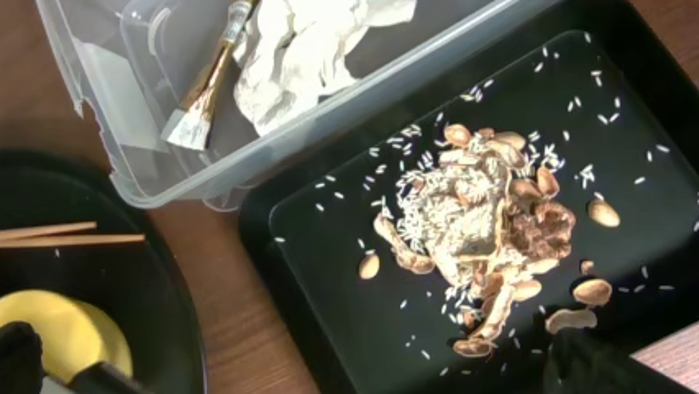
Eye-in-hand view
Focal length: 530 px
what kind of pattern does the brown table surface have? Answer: a wood grain pattern
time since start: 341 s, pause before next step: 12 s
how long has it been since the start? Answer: it's been 341 s since the start.
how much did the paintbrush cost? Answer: i can't tell the brush's price from a photo.
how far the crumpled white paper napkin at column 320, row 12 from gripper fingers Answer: 11.4 inches
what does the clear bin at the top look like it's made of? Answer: it looks like it's made of see-through plastic.
